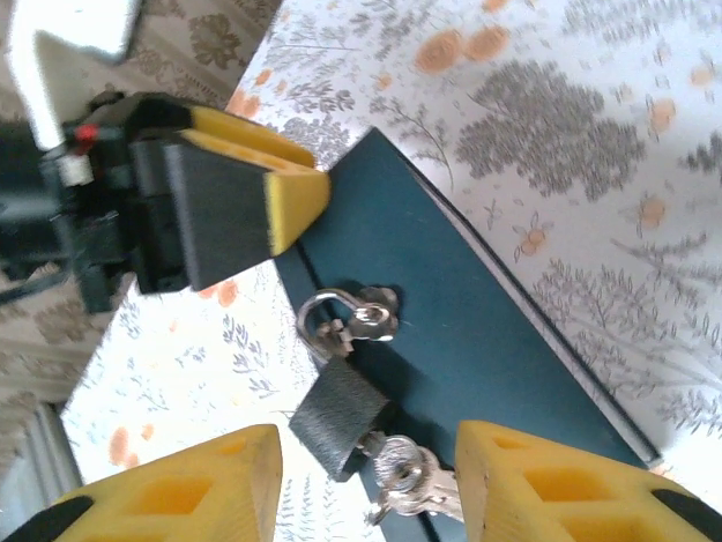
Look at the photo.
- I need to know if the table seen at column 590, row 145 is closer than 170mm to the camera. Yes or no?
- no
- How much farther into the scene does the point at column 6, row 350 lie than the key seen at column 396, row 462, in mm?
- by 433mm
- Can you see whether the dark-blue box seen at column 476, row 329 or the point at column 154, row 363 is farther from the camera?
- Looks like the point at column 154, row 363.
- how far apart the key seen at column 396, row 462 and the dark-blue box seen at column 476, row 329
(Unit: mm)
- 48mm or so.
